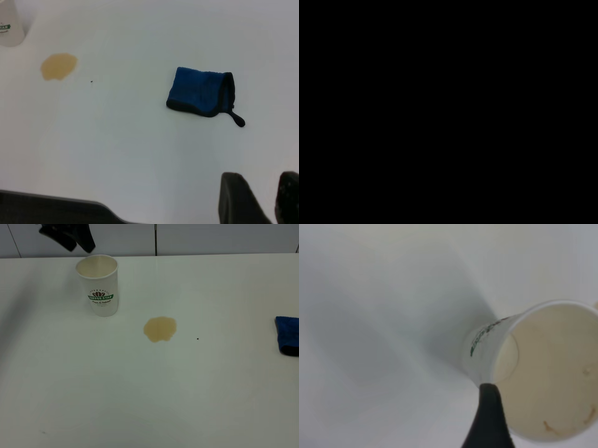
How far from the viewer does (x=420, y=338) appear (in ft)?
0.887

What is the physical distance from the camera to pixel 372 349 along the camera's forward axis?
261 millimetres

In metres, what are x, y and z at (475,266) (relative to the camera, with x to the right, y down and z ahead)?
(0.023, -0.070, 0.278)

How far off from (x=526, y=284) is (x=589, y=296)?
0.075 meters

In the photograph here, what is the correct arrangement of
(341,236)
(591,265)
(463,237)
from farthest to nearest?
1. (591,265)
2. (463,237)
3. (341,236)

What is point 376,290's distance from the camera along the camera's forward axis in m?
0.258

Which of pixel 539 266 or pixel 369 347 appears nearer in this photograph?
pixel 369 347

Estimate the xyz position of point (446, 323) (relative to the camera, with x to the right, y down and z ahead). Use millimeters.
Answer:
(-5, -16, 275)

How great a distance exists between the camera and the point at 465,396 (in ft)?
0.937

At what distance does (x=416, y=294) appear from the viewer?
0.267 m

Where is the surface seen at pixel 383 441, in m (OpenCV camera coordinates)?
(-0.063, 0.095, 0.269)

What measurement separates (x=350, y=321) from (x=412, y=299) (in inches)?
2.29

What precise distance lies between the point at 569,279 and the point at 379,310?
0.644ft

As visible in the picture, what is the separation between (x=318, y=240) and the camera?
24.3 centimetres

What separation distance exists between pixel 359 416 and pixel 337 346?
0.220ft

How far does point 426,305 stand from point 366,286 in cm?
5.6

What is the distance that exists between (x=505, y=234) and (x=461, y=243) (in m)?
0.047

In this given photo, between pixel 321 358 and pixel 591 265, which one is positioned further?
pixel 591 265

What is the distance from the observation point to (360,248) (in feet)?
0.826

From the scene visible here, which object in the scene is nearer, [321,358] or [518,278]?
[321,358]

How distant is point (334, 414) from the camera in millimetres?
257

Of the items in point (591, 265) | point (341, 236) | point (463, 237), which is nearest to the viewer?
point (341, 236)

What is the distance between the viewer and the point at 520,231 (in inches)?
11.25
